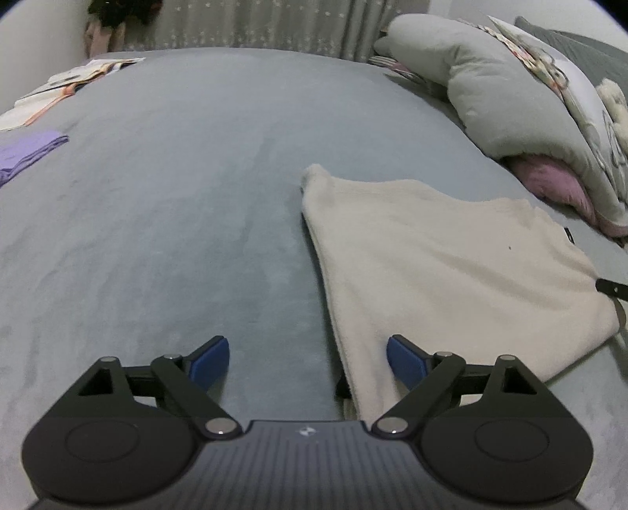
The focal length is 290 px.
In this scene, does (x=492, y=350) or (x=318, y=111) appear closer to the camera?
(x=492, y=350)

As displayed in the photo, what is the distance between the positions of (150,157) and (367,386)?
30.8 centimetres

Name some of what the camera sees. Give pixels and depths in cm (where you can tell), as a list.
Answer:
- grey bed (176, 196): 23.3 cm
- purple cloth (27, 152)
- cream fleece garment (451, 274): 20.5 cm

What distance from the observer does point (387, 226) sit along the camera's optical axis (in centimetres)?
22.7

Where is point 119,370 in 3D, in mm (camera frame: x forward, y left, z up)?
(78, 63, -33)

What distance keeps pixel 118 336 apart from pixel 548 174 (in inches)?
26.22

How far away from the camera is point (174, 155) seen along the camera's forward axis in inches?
11.04

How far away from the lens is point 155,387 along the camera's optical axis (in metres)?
0.09

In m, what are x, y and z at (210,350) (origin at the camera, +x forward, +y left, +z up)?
(0.116, 0.041, -0.033)

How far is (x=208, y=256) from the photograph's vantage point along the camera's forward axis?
0.19 m

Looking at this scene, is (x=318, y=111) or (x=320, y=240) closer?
(x=320, y=240)

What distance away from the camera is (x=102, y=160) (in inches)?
10.38

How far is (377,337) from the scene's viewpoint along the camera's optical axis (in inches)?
6.15

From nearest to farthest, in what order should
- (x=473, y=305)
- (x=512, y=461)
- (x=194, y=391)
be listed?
(x=512, y=461) → (x=194, y=391) → (x=473, y=305)

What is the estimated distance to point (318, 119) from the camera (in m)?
0.41

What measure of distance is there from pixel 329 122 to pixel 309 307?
13.23 inches

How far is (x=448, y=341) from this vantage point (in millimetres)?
164

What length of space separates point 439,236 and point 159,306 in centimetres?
22.4
